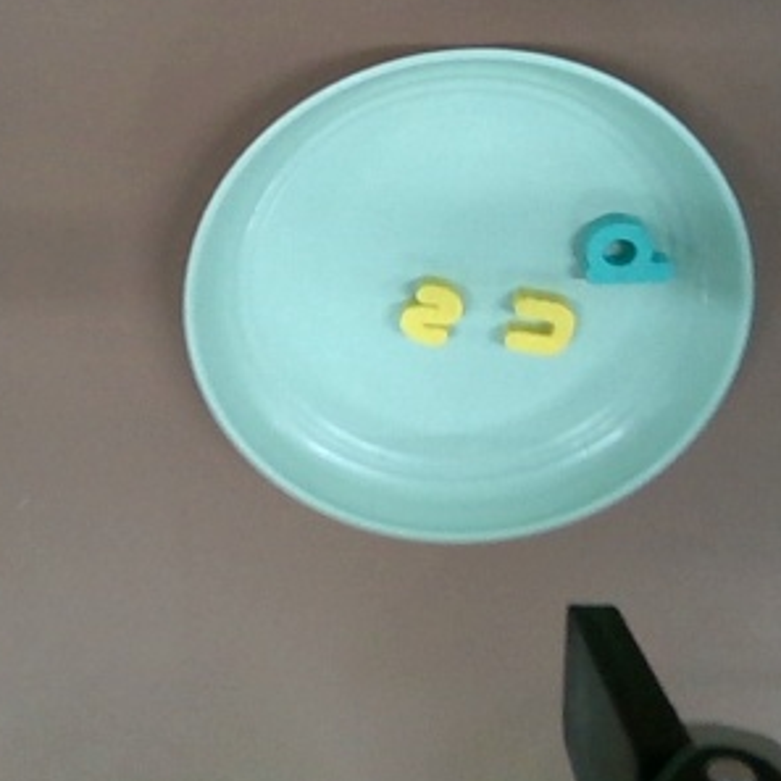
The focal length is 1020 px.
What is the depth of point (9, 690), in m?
0.483
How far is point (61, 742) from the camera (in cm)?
50.0
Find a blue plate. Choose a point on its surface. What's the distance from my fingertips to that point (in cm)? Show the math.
Where the fingertips would meet: pixel (278, 627), depth ≈ 16.4 cm
Blue plate: pixel (464, 172), depth ≈ 35.5 cm
Forward = object depth − fingertip depth = 35.5 − 16.4 = 19.1 cm
Right of the fingertips ≈ 5.2 cm
Down from the fingertips ≈ -8.9 cm
Total distance = √(forward² + right² + down²) = √(19.1² + 5.2² + (-8.9)²) = 21.7 cm
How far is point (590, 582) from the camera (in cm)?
44.2
